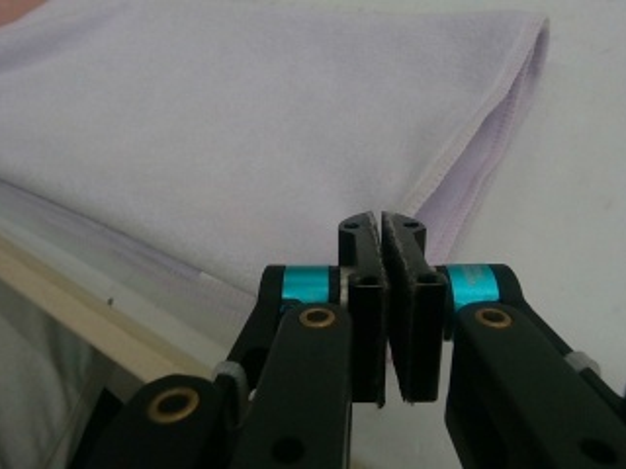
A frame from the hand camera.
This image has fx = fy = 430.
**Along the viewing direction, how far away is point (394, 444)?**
12.9 centimeters.

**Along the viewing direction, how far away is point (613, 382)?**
12.3 centimeters.

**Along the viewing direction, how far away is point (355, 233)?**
9.6 centimeters.

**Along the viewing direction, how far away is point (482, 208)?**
17.0 centimeters.

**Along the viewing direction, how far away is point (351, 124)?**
19.6 centimeters.

